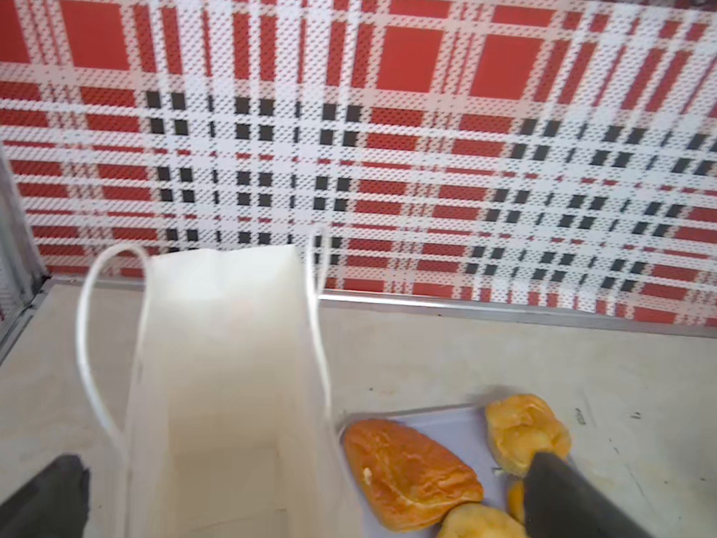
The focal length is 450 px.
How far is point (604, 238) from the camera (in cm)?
67.3
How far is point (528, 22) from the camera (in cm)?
50.0
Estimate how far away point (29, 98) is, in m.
0.552
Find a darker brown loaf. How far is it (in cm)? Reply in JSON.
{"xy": [412, 478], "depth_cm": 44.3}
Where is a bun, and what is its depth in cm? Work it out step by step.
Position in the image: (523, 425)
Endpoints: (491, 447), (556, 418)
Size in the image = sqrt((556 - 491)^2 + (447 - 418)^2) = 71 px
Actual size ≈ 7.8 cm
Depth = focal length * actual size / size in the image = 450 * 7.8 / 71 = 49.4 cm
